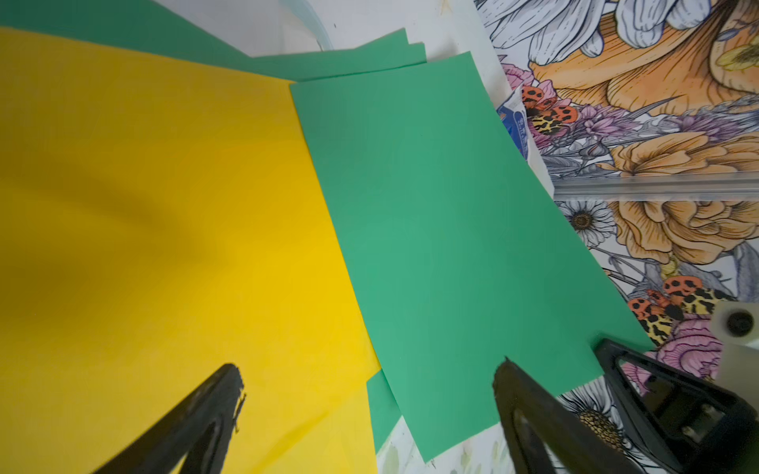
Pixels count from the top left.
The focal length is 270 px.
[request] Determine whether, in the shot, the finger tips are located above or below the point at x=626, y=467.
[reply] In the shot, the finger tips are above the point at x=626, y=467.
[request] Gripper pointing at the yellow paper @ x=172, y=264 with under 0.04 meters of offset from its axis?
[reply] no
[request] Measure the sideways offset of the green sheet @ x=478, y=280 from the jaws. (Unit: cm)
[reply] That's 9 centimeters right.
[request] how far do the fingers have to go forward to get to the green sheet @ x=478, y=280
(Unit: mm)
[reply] I'd say 120 millimeters.
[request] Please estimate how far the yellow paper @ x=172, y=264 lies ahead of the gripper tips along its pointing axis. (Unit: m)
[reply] 0.04 meters forward.
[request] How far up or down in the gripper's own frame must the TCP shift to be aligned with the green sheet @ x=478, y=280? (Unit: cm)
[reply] Go 5 centimeters down.
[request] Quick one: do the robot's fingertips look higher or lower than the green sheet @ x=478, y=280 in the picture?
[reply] In the picture, the robot's fingertips appear lower than the green sheet @ x=478, y=280.
